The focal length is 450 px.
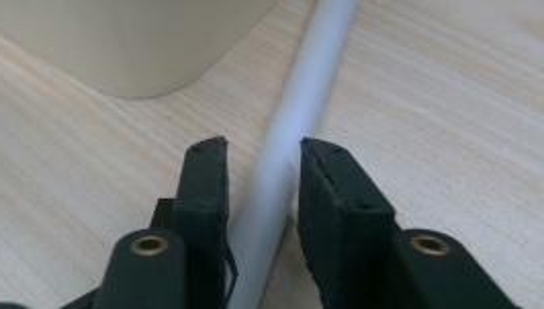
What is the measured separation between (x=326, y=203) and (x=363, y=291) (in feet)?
0.051

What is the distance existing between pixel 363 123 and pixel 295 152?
3.7cm

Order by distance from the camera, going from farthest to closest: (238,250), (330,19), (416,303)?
(330,19)
(238,250)
(416,303)

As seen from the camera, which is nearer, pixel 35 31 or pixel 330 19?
pixel 35 31

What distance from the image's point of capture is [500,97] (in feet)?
0.451

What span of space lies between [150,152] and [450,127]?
0.085 meters

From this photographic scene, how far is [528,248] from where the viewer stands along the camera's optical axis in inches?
4.51

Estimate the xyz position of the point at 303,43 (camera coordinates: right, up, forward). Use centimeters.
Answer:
(1.0, 3.5, 14.0)

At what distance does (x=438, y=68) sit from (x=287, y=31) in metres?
0.049

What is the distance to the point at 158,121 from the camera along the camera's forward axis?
5.07 inches

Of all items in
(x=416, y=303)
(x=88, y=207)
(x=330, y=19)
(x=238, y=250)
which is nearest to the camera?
(x=416, y=303)

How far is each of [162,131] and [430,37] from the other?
0.091m

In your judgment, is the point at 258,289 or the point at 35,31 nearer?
the point at 258,289

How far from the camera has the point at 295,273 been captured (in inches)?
3.76

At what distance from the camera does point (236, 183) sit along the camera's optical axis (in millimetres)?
103

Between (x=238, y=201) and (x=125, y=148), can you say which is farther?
(x=125, y=148)

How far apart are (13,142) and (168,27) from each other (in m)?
0.058

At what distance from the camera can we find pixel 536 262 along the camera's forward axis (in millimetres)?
113

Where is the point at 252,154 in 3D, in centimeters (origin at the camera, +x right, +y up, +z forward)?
(-0.5, 0.0, 11.4)

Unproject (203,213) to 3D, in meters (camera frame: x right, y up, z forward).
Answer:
(-0.011, -0.009, 0.069)

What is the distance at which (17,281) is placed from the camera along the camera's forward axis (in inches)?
4.08

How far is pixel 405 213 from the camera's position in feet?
0.386

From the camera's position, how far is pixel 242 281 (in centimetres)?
9.1
